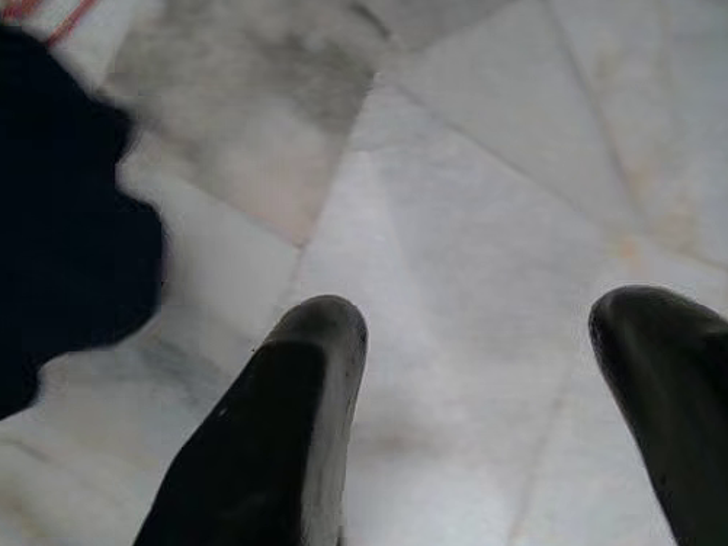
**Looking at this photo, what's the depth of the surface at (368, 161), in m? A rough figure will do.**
~0.70m

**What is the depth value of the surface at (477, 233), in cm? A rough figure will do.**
~68cm

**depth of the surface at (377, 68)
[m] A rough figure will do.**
~0.72m

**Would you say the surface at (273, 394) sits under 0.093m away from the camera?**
Yes

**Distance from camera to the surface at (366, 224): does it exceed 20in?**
Yes

